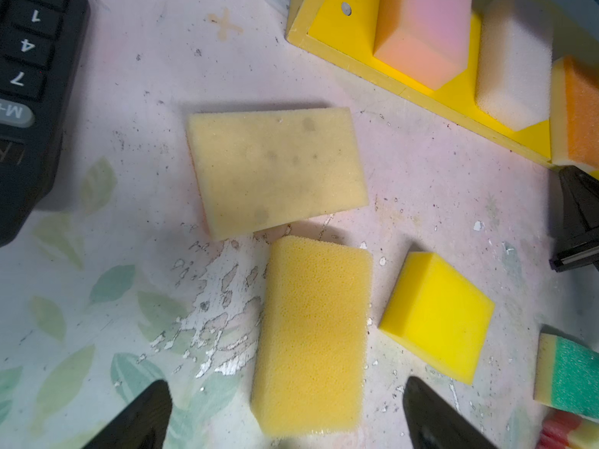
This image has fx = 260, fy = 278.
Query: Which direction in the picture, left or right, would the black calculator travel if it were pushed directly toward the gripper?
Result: Right
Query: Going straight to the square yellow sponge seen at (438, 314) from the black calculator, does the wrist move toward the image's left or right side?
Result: Right
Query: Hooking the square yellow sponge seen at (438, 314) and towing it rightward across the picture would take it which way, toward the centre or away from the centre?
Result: Away from the centre
